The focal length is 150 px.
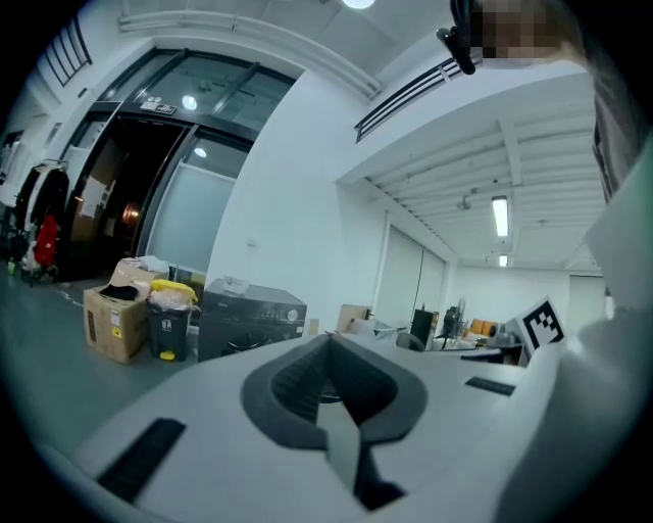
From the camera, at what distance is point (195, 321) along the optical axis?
62.16 inches

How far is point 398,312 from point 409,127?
314.6cm

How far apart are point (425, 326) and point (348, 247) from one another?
211.2cm

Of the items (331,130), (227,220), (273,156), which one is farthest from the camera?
(331,130)

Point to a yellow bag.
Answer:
(173, 295)

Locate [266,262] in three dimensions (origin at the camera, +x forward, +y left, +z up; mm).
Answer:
(1600, 654, -25)

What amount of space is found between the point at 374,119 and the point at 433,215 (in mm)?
1993

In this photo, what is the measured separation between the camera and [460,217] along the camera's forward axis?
7.448ft

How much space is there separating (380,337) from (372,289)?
82.5 cm

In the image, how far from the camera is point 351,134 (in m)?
2.150

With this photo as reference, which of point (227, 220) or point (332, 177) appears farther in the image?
point (332, 177)

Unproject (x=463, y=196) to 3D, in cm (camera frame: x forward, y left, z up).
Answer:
(174.5, -202.3, 93.6)

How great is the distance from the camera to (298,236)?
69.37 inches

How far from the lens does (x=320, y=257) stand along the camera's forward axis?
191.2 cm

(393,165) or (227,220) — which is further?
(393,165)

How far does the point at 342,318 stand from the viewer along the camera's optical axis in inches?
82.06

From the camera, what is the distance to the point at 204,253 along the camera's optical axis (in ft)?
5.048

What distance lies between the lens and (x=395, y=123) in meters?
1.187
